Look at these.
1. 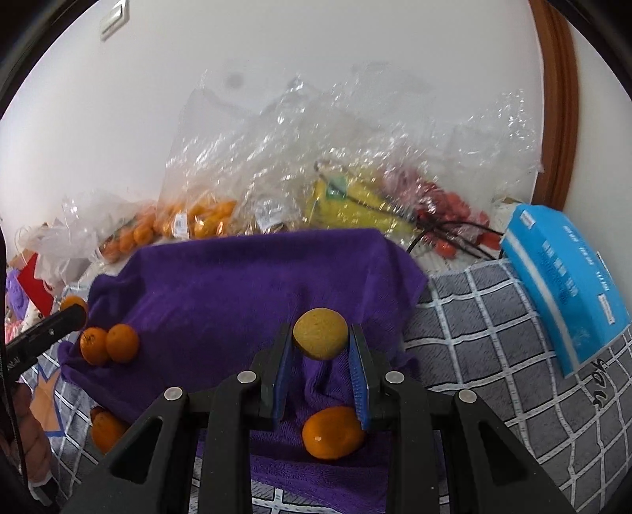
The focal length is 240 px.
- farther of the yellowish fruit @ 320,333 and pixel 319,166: pixel 319,166
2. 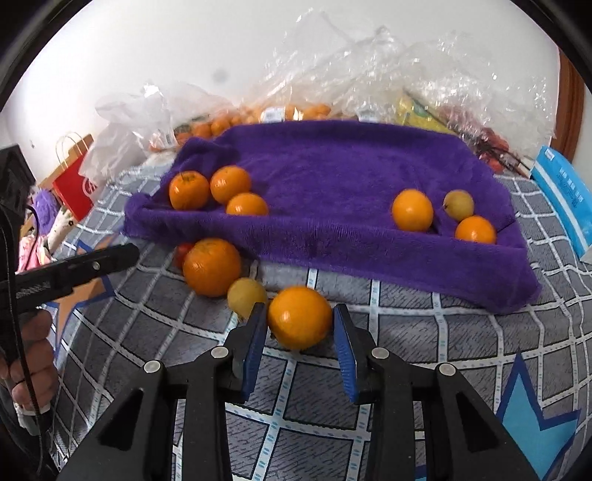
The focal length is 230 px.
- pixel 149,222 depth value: 17.3 cm
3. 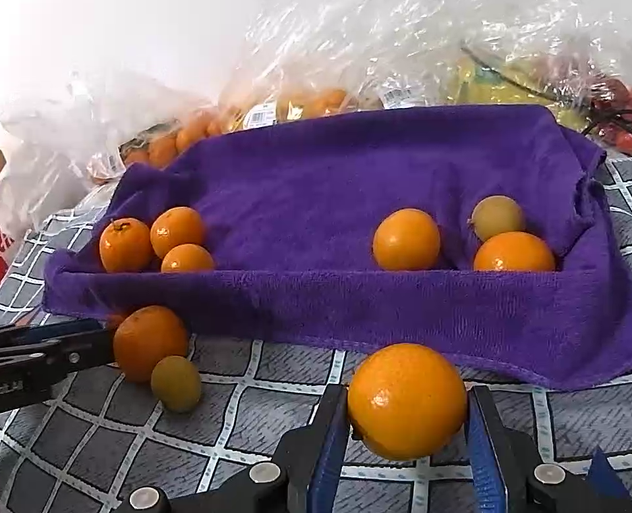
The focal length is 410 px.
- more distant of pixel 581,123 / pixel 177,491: pixel 581,123
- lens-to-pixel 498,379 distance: 13.7 cm
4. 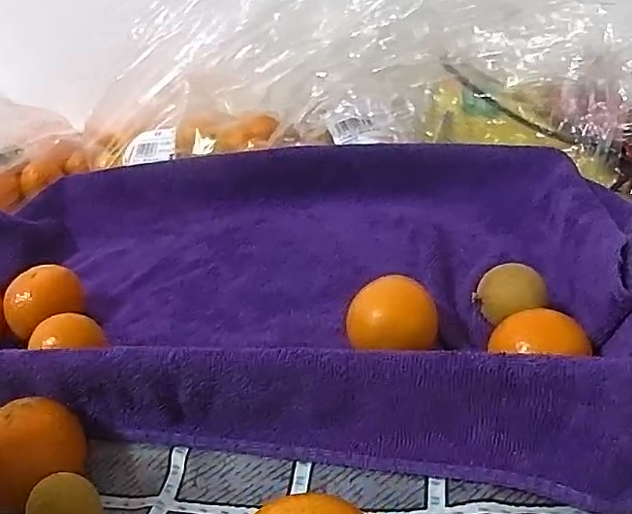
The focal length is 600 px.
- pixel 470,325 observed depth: 22.4 cm
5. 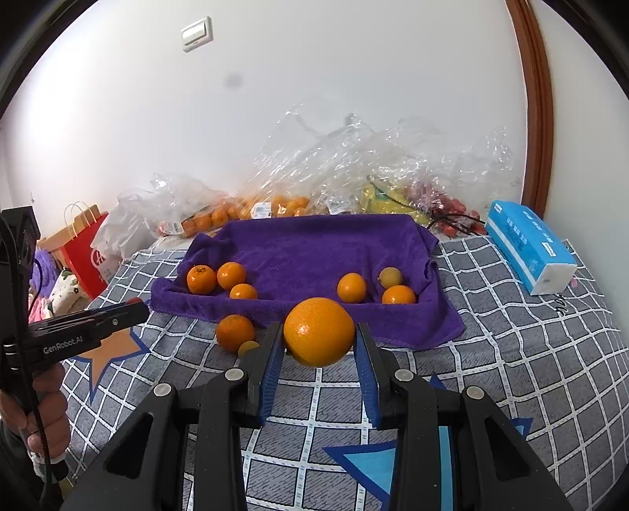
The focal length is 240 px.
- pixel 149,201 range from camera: 38.1 cm
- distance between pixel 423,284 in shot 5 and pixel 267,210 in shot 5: 34.8 cm
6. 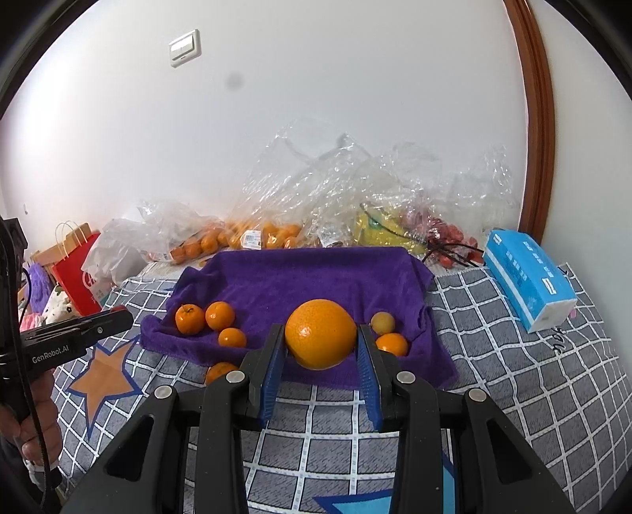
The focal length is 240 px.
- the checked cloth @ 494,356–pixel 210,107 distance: 66.4 cm
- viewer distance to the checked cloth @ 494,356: 20.4 cm
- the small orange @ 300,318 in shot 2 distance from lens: 10.3 cm
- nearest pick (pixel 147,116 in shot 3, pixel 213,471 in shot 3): pixel 213,471 in shot 3
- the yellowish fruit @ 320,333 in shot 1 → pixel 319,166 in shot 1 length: 21.9 cm
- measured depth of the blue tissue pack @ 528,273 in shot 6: 22.1 cm
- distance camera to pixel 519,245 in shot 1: 17.3 cm
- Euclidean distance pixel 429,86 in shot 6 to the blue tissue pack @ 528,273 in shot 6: 39.1 cm
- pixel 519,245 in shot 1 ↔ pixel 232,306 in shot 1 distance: 28.4 cm
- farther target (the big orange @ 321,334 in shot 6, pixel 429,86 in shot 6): pixel 429,86 in shot 6
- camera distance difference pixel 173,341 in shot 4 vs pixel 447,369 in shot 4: 8.4 cm
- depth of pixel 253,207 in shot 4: 36.2 cm
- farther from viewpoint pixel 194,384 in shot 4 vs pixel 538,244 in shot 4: pixel 538,244 in shot 4
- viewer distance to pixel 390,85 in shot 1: 16.7 cm
